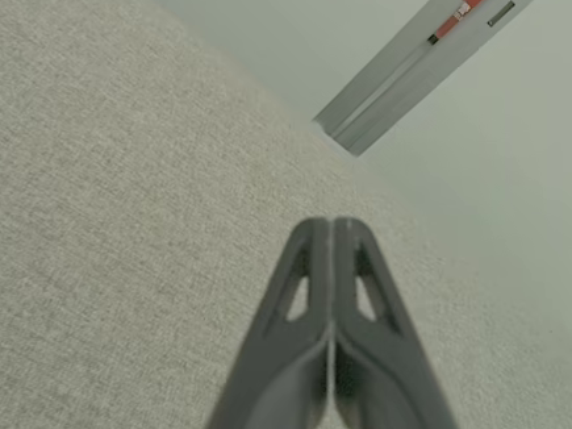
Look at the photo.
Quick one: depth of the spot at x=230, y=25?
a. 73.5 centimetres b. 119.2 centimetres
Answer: a. 73.5 centimetres
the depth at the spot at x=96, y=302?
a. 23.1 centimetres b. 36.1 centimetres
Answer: a. 23.1 centimetres
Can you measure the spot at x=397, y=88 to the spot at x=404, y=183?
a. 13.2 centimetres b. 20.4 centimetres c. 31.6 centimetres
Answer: a. 13.2 centimetres
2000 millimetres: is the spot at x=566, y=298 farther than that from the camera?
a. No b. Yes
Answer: a. No
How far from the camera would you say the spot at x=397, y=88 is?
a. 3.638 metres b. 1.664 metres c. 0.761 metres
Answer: c. 0.761 metres
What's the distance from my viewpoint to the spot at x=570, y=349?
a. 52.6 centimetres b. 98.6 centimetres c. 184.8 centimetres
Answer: a. 52.6 centimetres
